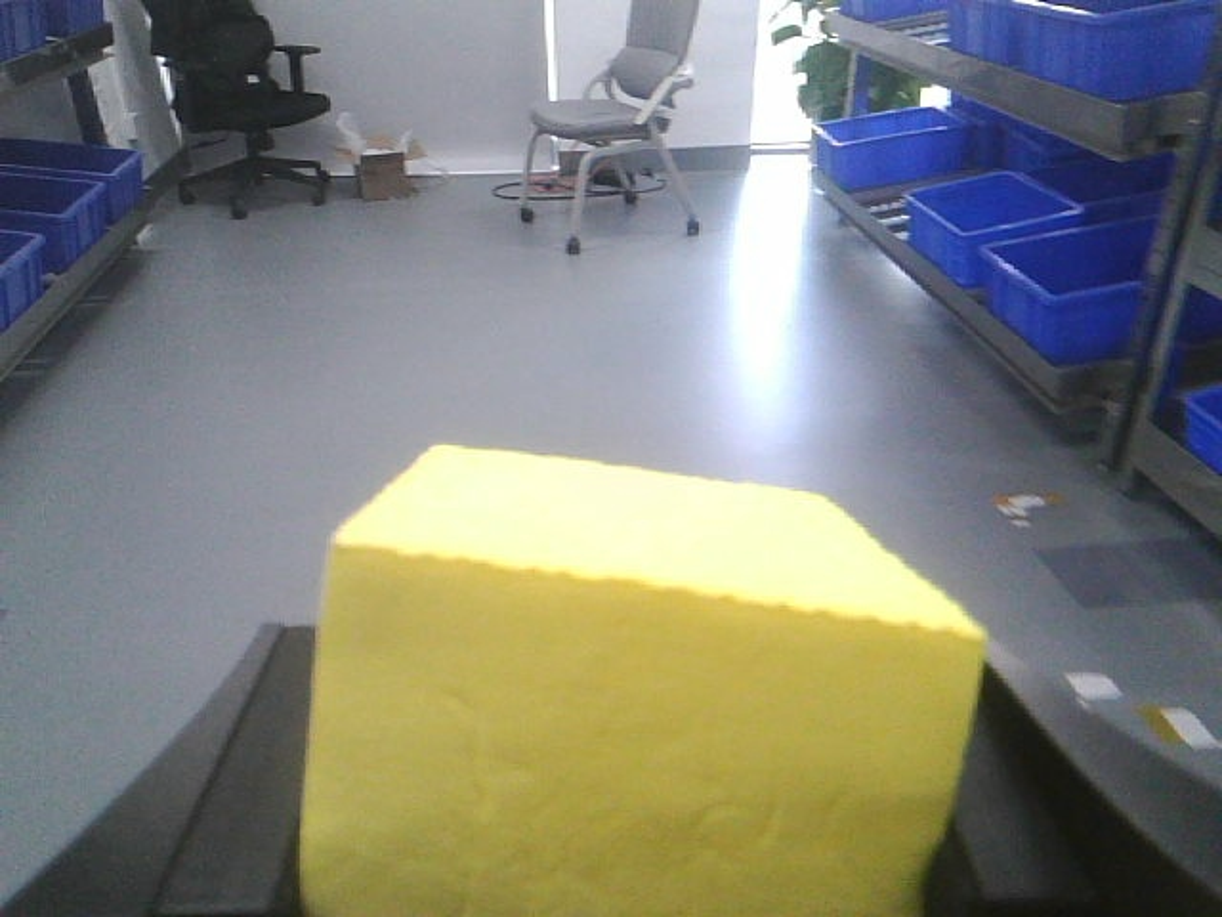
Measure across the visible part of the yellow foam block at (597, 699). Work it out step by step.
Actual size ≈ 5.5 cm
Opposite edges: (313, 674), (969, 734)
Apparent size = √((969 - 313)² + (734 - 674)²) = 659 px
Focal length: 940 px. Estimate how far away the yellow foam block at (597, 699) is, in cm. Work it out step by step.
Distance = focal length · actual size / apparent size = 940 · 5.5 / 659 = 7.8 cm
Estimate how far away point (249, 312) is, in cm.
298.7
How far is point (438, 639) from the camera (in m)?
0.076
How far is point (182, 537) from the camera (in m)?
1.933
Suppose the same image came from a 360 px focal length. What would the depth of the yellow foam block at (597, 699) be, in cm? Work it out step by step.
Distance = focal length · actual size / apparent size = 360 · 5.5 / 659 = 3.0 cm
